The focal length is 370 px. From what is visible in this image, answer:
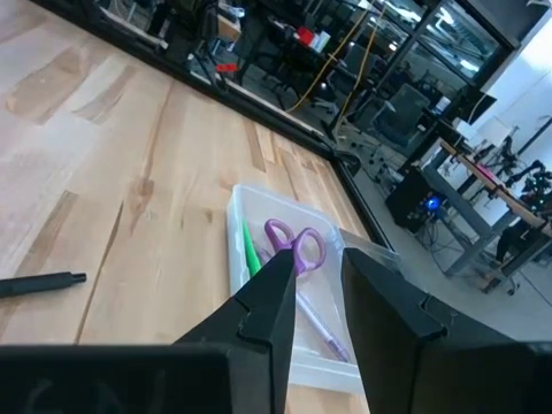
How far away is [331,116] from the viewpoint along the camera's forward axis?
13.562 feet

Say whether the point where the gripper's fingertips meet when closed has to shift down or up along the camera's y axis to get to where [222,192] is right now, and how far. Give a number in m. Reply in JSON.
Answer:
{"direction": "up", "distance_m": 0.035}

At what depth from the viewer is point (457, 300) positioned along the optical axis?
274.4cm

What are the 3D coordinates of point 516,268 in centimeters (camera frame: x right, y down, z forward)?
(207.0, 52.8, 312.4)

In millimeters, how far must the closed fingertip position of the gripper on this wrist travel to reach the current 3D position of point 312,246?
325

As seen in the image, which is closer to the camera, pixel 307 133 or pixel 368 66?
pixel 307 133

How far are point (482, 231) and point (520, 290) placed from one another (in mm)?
1257

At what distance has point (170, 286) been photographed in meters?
0.29

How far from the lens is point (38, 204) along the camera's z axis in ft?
0.92

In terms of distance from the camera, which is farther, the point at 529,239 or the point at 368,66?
the point at 368,66

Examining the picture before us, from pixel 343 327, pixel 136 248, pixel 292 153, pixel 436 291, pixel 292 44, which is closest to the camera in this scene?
pixel 136 248

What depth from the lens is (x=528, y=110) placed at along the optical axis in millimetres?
3833

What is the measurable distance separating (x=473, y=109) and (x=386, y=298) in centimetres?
387.3

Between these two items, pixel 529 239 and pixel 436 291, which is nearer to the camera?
pixel 436 291

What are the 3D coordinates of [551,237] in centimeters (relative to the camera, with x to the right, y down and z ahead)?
(220.0, 24.3, 288.7)

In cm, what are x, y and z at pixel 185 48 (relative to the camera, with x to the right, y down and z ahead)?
(-15.4, -27.1, 64.6)

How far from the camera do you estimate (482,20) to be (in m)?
3.98

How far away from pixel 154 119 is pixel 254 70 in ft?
13.37

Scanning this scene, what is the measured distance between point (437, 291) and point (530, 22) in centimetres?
340.0

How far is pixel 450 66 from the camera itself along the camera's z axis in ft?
13.41

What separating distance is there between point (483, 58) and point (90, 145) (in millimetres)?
4729

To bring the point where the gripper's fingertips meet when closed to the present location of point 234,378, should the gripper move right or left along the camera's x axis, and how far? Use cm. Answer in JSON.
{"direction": "left", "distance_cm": 1.9}

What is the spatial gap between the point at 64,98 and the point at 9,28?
0.495 feet

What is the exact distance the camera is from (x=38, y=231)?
10.27 inches

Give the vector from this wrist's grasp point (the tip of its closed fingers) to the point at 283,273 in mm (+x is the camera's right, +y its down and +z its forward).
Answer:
(-13, -3, -21)

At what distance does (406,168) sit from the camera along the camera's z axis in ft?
12.45

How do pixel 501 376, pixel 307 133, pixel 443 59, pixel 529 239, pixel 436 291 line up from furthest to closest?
pixel 443 59 → pixel 529 239 → pixel 436 291 → pixel 307 133 → pixel 501 376
